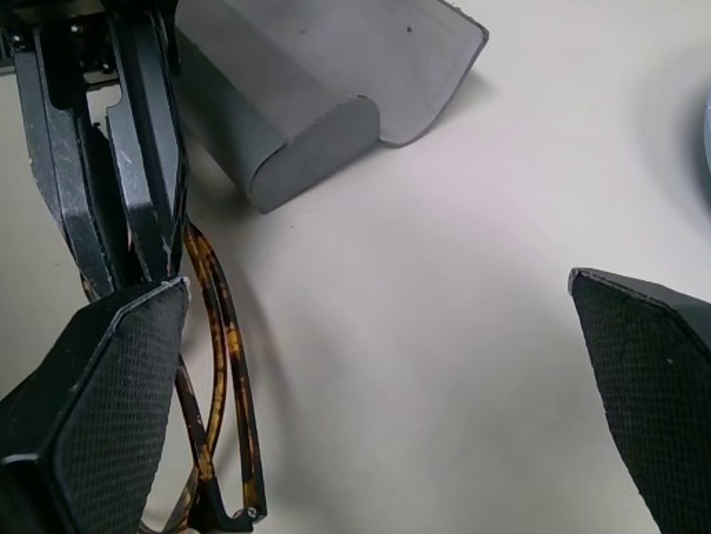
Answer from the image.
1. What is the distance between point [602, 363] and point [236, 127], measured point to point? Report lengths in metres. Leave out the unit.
0.139
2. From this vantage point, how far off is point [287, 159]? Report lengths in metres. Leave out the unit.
0.187
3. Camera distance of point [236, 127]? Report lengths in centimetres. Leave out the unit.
18.5
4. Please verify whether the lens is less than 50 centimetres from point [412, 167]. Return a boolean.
True
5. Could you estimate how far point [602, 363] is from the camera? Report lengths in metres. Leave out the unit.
0.094
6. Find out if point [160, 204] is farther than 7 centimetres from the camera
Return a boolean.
True
